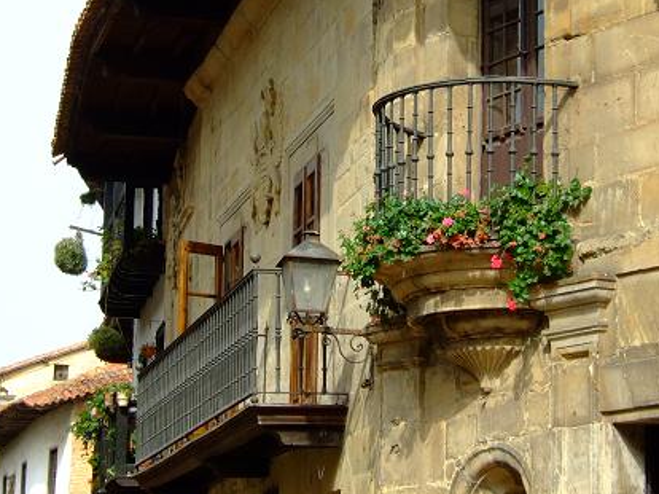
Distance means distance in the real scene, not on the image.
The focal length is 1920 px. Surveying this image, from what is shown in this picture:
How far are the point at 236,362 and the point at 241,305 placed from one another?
1.52 feet

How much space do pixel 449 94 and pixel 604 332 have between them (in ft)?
5.91

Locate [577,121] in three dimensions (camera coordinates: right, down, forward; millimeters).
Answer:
(1522, -768, 11803)

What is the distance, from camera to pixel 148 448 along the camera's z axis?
19321 mm

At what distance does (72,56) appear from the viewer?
2039 cm

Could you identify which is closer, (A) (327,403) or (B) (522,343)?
(B) (522,343)

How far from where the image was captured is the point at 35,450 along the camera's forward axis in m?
42.9

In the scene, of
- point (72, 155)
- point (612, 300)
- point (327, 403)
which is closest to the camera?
point (612, 300)

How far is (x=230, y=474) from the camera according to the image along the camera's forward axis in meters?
16.8

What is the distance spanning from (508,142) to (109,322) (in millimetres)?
19858

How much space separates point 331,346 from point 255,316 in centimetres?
71

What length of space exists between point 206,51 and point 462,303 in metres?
9.13

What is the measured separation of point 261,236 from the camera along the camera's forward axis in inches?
708

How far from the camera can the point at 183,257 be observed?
64.3 feet

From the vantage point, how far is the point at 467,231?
11.6m

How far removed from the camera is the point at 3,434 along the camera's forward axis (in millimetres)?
44547

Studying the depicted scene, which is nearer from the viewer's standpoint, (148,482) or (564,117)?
(564,117)

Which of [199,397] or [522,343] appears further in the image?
[199,397]

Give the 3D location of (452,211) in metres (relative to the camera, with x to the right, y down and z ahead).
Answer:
(0.75, -0.22, 11.65)

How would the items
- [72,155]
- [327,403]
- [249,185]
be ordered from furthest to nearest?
[72,155]
[249,185]
[327,403]

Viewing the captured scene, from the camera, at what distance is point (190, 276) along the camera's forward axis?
21.6m

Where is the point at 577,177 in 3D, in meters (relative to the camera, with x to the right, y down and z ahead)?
(1.51, -0.42, 11.74)

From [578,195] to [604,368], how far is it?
1.07 m
